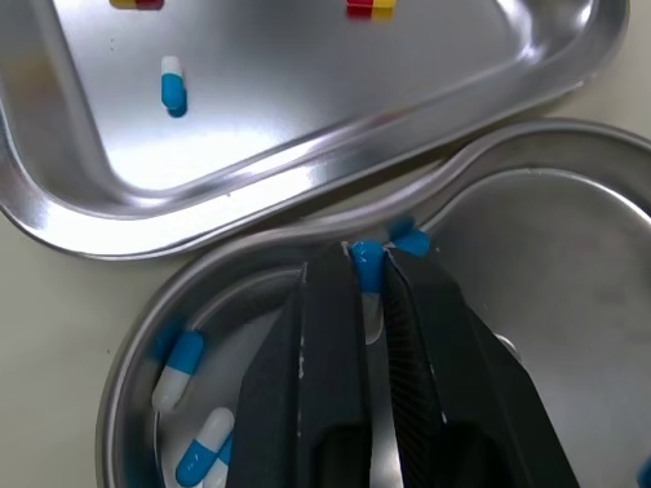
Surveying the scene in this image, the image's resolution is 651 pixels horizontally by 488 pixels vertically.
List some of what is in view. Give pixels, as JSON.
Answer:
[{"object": "blue-white capsule", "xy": [366, 270]}]

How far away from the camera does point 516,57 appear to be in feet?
0.579

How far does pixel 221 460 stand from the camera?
5.12 inches

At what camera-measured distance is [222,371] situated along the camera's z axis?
5.53 inches

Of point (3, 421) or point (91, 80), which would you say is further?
point (91, 80)

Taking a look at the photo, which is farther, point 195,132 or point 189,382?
point 195,132

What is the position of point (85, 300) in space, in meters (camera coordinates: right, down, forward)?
(-0.070, 0.016, 0.149)

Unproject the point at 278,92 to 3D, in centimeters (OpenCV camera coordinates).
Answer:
(-1.7, -5.3, 17.4)

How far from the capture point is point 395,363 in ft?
0.286

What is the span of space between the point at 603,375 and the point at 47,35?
0.213 m

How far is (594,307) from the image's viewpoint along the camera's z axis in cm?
15.2

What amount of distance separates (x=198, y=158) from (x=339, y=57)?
0.063 meters

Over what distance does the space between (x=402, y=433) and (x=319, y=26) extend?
0.153 m

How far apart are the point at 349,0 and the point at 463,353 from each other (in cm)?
15.7

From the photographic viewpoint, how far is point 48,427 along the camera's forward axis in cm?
13.7

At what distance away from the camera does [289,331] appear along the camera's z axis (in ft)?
0.247

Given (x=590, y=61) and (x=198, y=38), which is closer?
(x=590, y=61)

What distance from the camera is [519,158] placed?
0.157 meters
